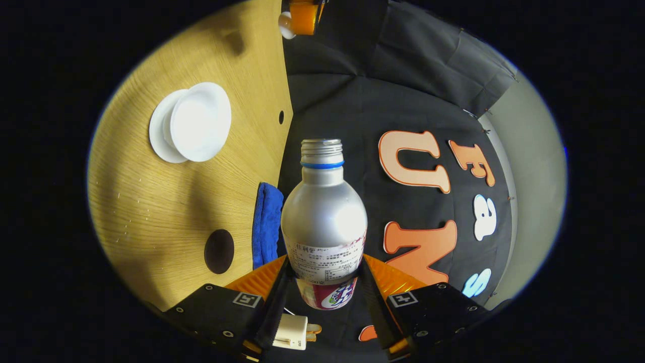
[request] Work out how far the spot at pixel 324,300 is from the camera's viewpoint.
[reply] 10.4 centimeters
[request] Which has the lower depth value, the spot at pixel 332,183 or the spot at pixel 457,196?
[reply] The spot at pixel 332,183
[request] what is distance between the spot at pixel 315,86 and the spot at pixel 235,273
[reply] 75.9 centimeters
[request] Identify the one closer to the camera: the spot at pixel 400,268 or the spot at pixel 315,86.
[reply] The spot at pixel 400,268
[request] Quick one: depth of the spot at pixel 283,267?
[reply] 10.4 centimeters
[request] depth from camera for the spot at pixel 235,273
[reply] 26.7 centimeters
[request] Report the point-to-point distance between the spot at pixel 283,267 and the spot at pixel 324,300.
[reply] 4.9 centimeters
